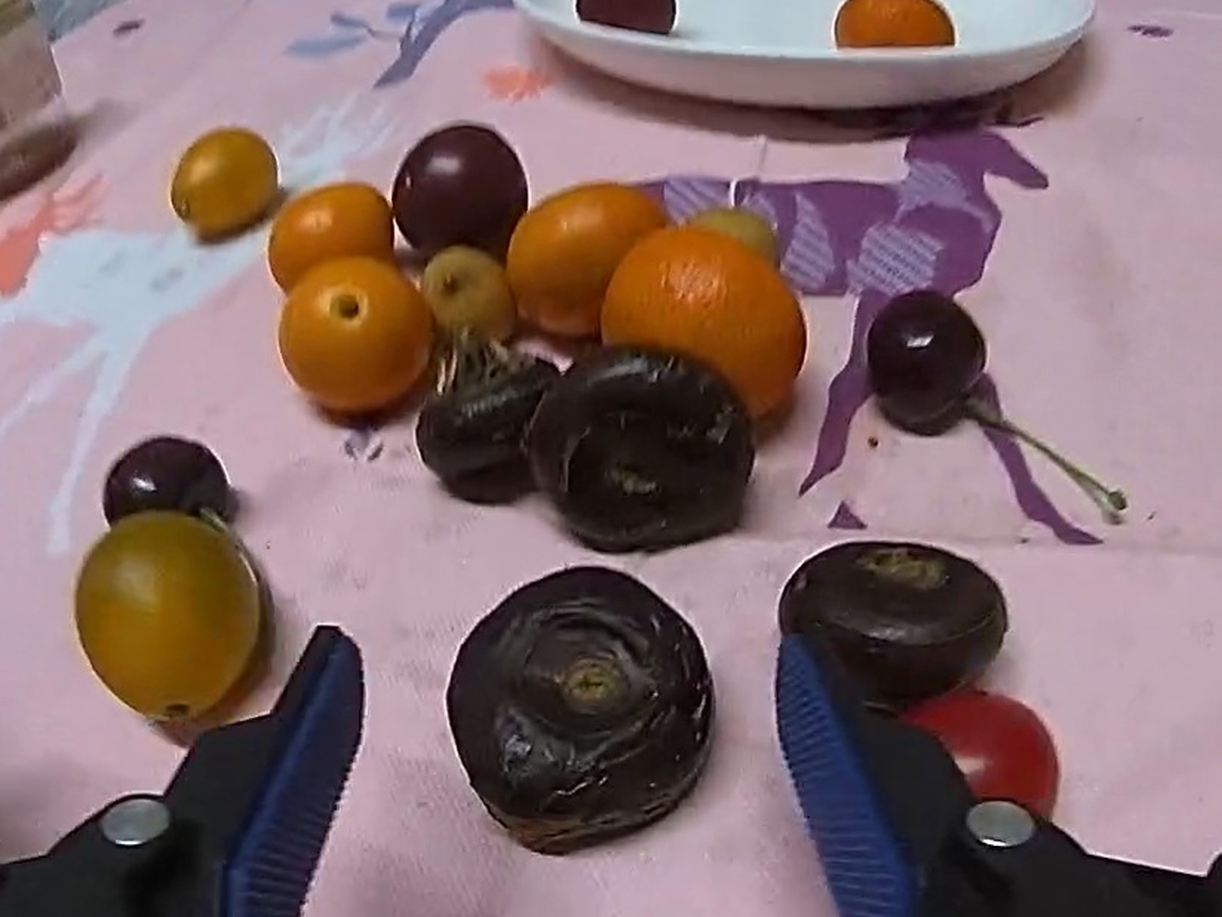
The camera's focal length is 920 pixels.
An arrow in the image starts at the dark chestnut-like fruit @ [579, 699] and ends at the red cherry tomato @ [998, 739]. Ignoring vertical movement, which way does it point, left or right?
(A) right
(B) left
A
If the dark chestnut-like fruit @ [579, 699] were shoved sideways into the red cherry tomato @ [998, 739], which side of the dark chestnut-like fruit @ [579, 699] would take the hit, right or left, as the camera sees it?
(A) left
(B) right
B
